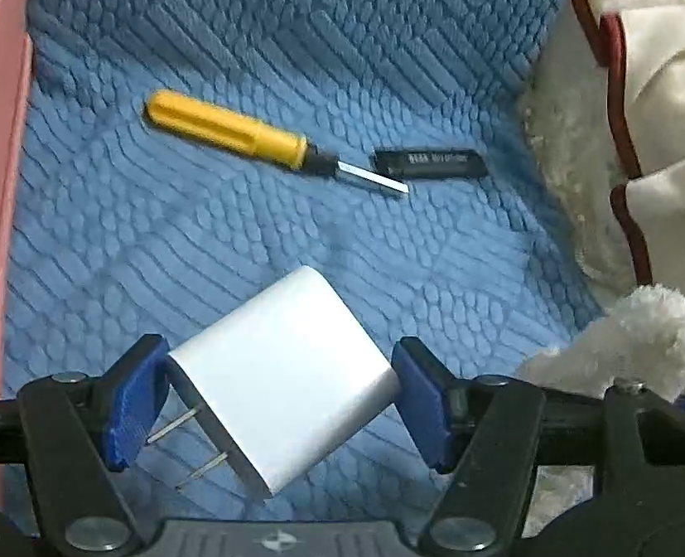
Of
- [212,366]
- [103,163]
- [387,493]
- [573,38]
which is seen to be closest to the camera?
[212,366]

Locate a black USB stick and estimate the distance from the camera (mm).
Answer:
(437, 163), 395 mm

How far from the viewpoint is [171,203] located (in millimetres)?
304

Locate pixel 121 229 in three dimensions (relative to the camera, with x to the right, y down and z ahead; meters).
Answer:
(-0.106, -0.022, 0.287)

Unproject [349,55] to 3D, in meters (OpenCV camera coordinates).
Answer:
(0.006, -0.140, 0.379)

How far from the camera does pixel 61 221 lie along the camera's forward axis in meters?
0.27

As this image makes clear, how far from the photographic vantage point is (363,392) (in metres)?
0.13

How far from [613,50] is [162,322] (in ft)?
0.98

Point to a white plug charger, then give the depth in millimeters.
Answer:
(284, 389), 130 millimeters

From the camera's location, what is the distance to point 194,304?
28.1 centimetres

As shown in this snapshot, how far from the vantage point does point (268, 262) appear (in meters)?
0.31

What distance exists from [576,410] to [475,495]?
37 mm

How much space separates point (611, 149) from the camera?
38.4 cm

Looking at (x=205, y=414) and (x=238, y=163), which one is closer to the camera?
(x=205, y=414)

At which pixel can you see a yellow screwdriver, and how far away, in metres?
(234,137), 0.335 metres

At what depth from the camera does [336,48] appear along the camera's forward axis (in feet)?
1.22

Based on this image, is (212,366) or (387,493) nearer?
(212,366)

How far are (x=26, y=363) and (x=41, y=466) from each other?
184mm

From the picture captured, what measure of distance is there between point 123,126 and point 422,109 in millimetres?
211

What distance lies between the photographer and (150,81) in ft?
1.11
